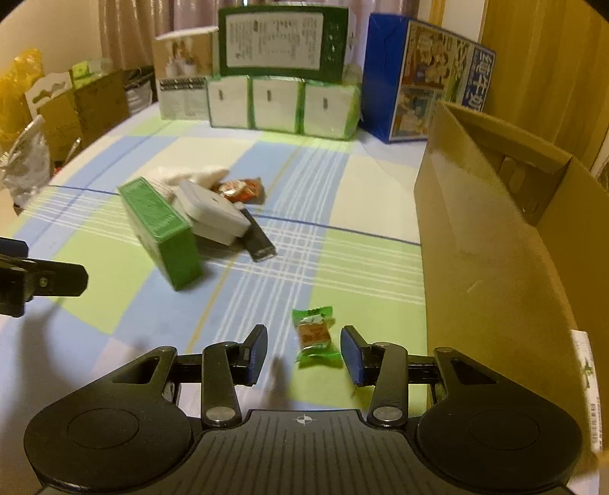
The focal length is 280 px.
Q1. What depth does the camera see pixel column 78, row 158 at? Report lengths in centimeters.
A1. 39.0 centimeters from the camera.

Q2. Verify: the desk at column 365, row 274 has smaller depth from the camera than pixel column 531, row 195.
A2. Yep

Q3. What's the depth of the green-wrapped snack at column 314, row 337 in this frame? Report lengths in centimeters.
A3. Close to 18.8 centimeters.

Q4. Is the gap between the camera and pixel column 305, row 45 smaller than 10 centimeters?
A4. Nope

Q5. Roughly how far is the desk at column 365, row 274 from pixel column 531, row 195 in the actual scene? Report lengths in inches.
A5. Straight line: 10.8 inches.

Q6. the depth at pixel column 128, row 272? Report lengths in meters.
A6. It's roughly 0.230 meters from the lens.

